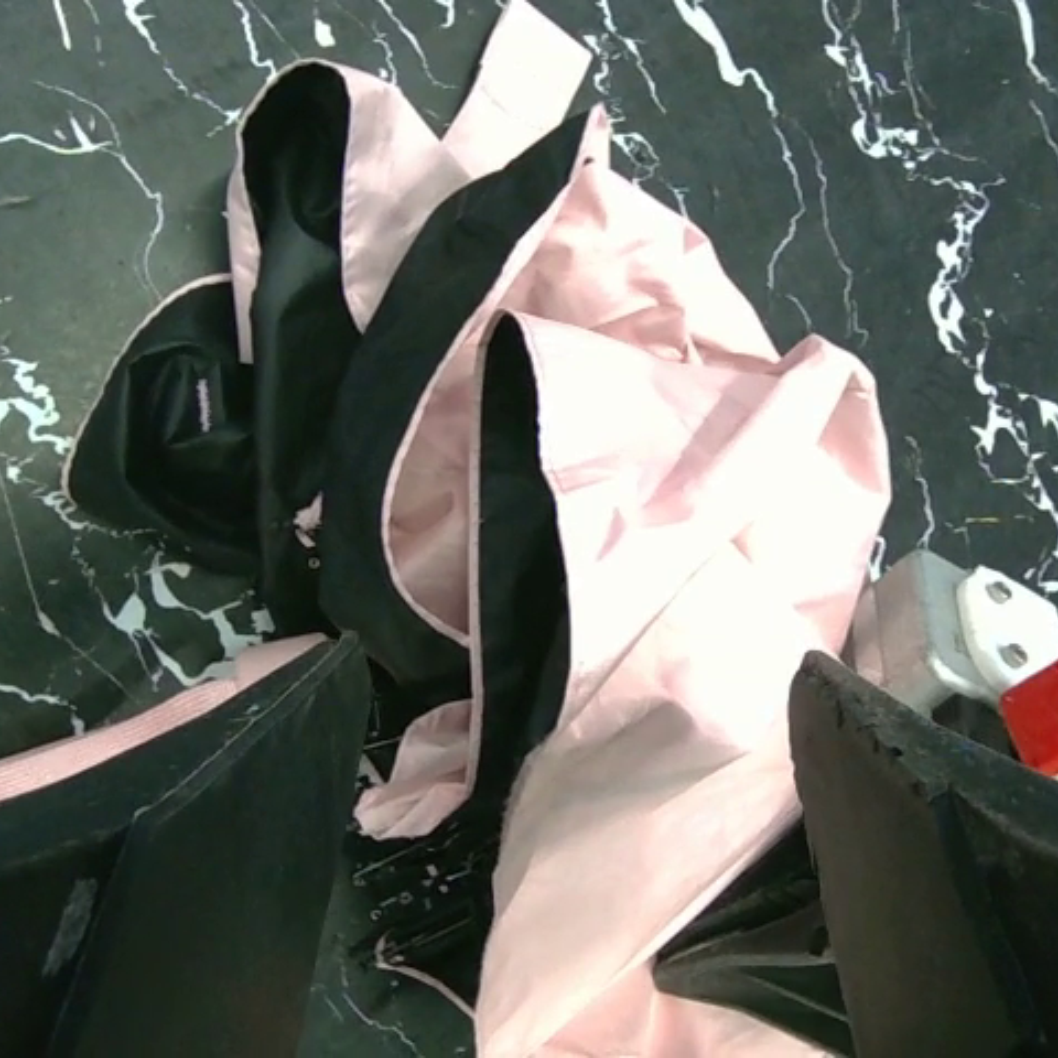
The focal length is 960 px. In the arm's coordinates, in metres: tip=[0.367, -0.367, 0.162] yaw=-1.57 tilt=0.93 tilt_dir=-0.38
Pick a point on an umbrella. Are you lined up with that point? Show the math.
Umbrella: pixel (660, 508)
Spot straight below the gripper: (474, 619)
Gap right in the picture ≈ 0.026 m
Gap up in the picture ≈ 0.022 m
Picture right, in the arm's axes = (cos(yaw), sin(yaw)) = (cos(-1.57), sin(-1.57)) = (0.001, -1.000)
Picture up, in the arm's axes = (-sin(yaw), cos(yaw)) = (1.000, 0.001)
Move = gap right * picture right + gap up * picture up = 0.026 * (0.001, -1.000) + 0.022 * (1.000, 0.001) = (0.022, -0.026) m
Target = tip + move = (0.367, -0.367) + (0.022, -0.026) = (0.389, -0.393) m
Distance to move = sqrt(0.022^2 + (-0.026)^2) = 0.034 m
Lined up (within 0.02 m)? 0.034 >= 0.02, so no
